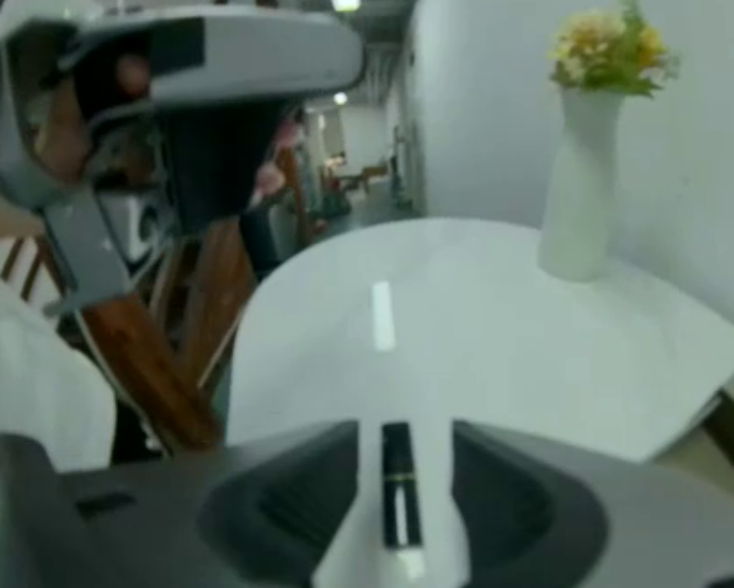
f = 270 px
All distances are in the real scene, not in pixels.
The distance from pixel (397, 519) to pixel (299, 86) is 19.2 cm.
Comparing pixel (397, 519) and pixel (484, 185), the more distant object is pixel (484, 185).
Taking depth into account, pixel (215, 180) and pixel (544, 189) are 84.1 cm apart.
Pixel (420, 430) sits 17.0 cm from the camera.
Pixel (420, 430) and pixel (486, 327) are 12.8 cm apart.
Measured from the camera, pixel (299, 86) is 8.0 cm away.
